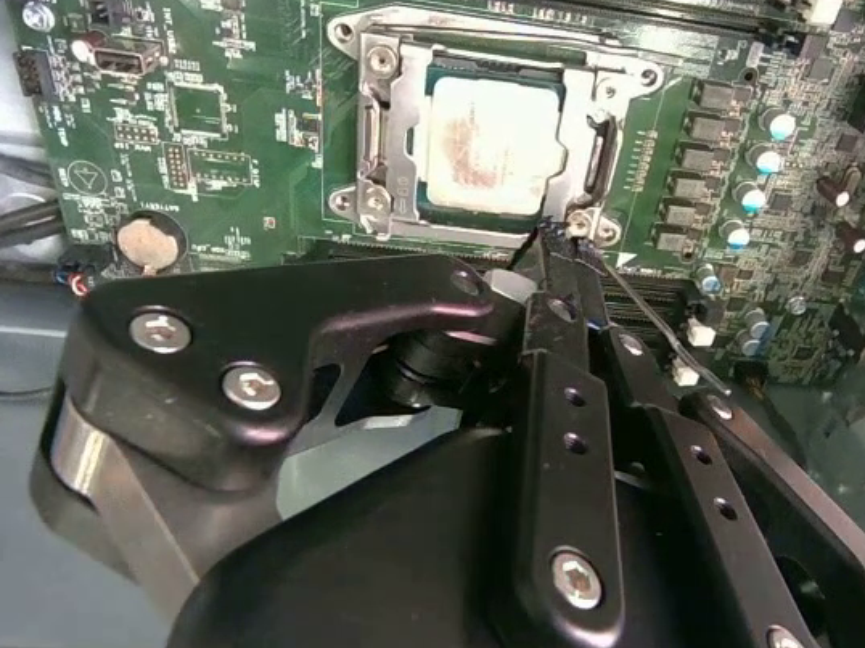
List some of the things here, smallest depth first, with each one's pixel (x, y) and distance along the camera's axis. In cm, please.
cylindrical capacitor: [82, 47]; 17.8 cm
cylindrical capacitor: [782, 126]; 20.1 cm
cylindrical capacitor: [766, 159]; 20.7 cm
cylindrical capacitor: [750, 196]; 21.5 cm
cylindrical capacitor: [830, 190]; 21.5 cm
cylindrical capacitor: [733, 232]; 22.2 cm
cylindrical capacitor: [706, 278]; 23.4 cm
cylindrical capacitor: [756, 322]; 24.9 cm
cylindrical capacitor: [750, 346]; 25.3 cm

